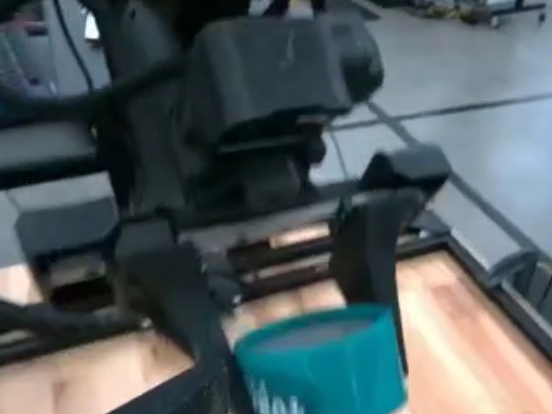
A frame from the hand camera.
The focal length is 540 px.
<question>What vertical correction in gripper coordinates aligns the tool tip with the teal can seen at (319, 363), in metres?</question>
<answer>0.037 metres down</answer>
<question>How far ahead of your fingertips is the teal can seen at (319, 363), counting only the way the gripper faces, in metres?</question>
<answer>0.074 metres</answer>
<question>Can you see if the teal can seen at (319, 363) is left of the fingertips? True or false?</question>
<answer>True</answer>
